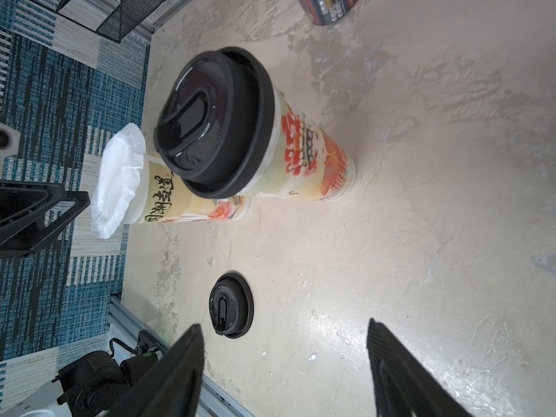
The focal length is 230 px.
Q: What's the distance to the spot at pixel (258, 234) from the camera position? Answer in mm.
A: 354
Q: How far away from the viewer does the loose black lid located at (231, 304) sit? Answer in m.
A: 0.351
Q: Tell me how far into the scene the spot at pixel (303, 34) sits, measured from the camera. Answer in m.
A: 0.328
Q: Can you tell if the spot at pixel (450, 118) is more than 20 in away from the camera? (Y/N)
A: N
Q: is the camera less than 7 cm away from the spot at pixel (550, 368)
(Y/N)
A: N
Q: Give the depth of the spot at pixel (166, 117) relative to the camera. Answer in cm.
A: 15.6
